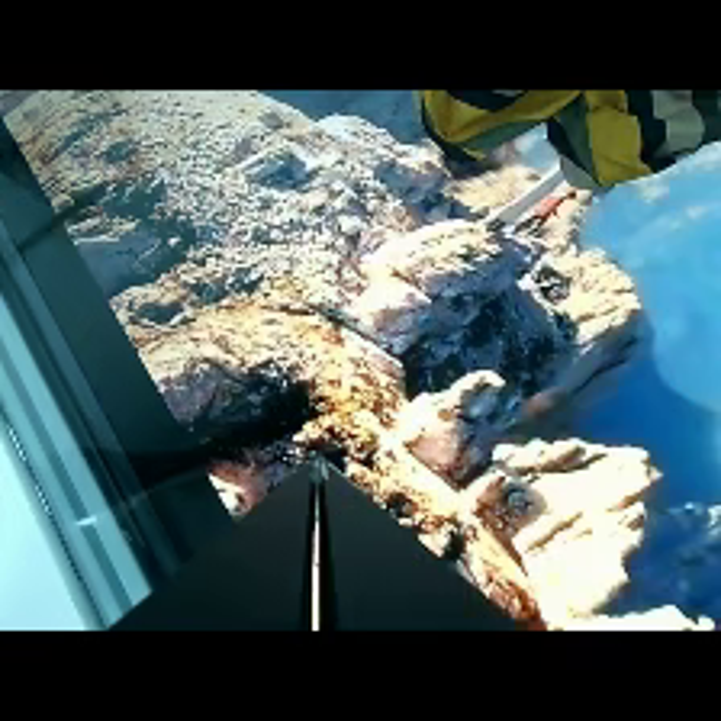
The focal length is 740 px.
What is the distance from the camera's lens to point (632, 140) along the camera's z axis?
44.7 centimetres

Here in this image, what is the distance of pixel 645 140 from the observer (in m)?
0.44

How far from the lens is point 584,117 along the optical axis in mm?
461

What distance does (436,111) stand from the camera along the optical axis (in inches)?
19.30

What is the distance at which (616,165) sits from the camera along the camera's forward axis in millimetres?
443

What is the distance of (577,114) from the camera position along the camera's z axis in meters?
0.46

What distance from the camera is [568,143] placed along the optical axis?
461 mm

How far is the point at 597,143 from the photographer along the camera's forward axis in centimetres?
45.5

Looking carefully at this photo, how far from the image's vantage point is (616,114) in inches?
17.71
